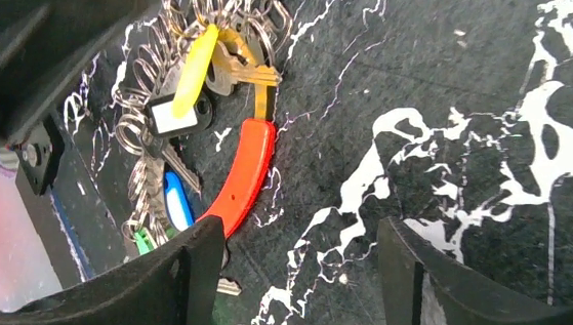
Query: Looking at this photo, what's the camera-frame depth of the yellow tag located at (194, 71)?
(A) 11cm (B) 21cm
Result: (B)
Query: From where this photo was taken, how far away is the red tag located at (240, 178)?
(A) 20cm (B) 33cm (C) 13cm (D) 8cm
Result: (A)
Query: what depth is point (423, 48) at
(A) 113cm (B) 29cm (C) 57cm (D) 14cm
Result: (D)
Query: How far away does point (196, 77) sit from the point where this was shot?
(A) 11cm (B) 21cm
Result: (B)
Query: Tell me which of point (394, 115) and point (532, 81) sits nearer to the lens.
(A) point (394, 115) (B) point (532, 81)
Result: (B)
